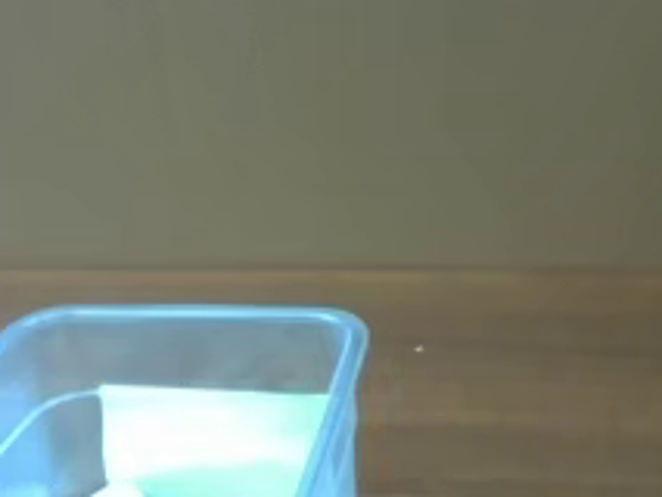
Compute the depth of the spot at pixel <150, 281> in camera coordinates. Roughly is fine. 66 cm
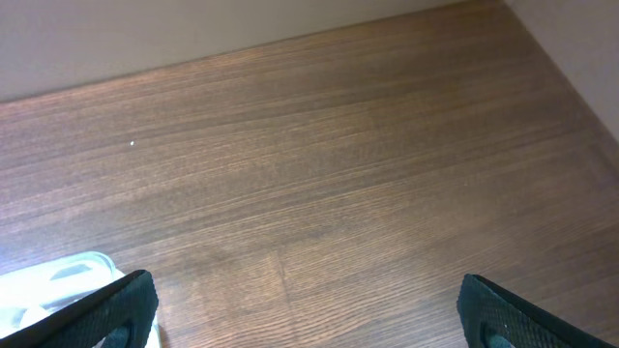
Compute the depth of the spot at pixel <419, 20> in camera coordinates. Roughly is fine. 50 cm
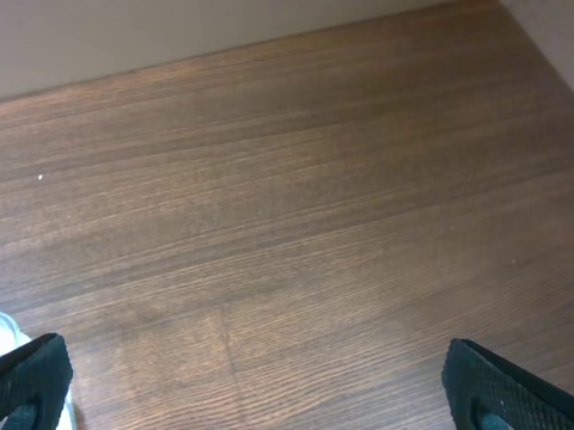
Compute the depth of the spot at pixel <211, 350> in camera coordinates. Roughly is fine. 33 cm
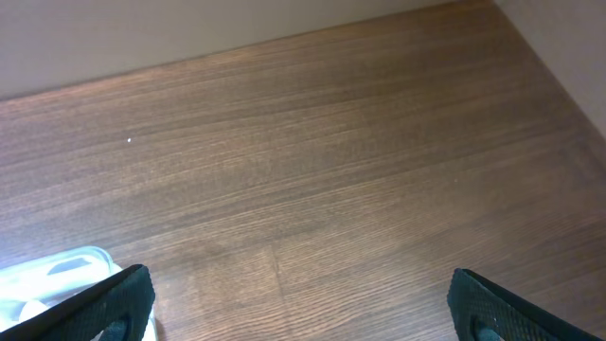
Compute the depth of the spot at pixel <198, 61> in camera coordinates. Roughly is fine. 44 cm
